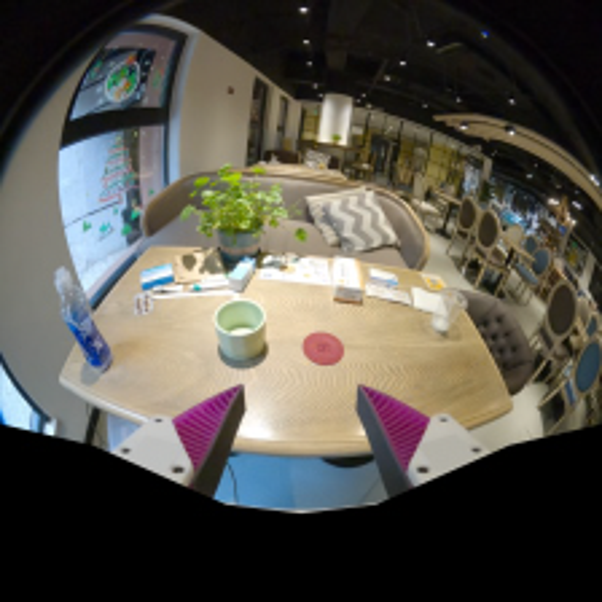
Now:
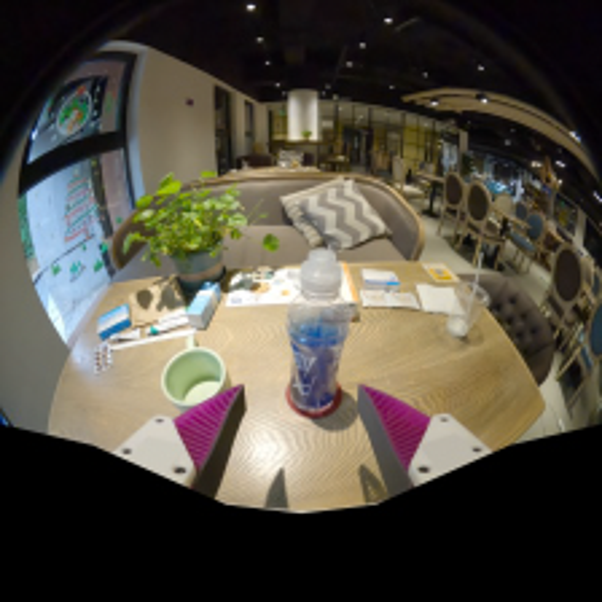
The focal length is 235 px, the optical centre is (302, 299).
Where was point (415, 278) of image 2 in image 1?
[412, 282]
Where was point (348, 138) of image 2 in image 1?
[375, 147]
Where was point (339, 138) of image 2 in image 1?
[367, 146]
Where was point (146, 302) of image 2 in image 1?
[190, 264]
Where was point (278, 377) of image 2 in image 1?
[297, 333]
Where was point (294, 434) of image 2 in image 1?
[306, 372]
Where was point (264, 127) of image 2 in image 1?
[296, 124]
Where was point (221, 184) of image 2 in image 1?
[256, 175]
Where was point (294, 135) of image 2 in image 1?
[324, 137]
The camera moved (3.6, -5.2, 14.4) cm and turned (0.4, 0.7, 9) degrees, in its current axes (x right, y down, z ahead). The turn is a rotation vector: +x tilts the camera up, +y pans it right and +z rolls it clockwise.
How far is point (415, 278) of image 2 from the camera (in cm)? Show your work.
In image 1: (412, 282)
Lens distortion: too large to triangulate
Depth ~ 63.4 cm
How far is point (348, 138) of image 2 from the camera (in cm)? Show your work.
In image 1: (375, 147)
Lens distortion: too large to triangulate
Depth ~ 497.9 cm
